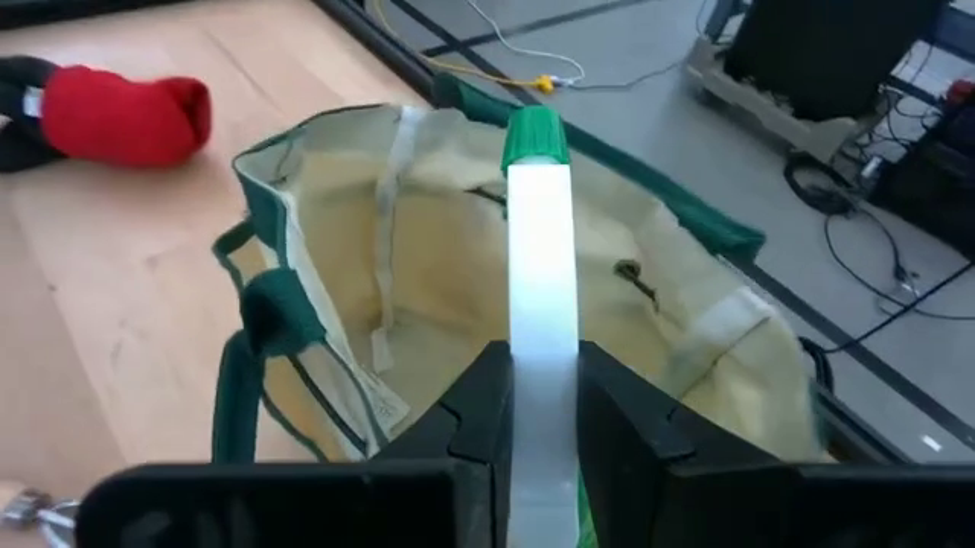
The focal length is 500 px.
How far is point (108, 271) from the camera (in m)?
0.293
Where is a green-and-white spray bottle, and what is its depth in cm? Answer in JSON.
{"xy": [537, 289], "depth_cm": 10.1}
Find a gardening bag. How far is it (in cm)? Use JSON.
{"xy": [381, 259], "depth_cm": 23.3}
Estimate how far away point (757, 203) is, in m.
1.800
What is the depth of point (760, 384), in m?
0.158
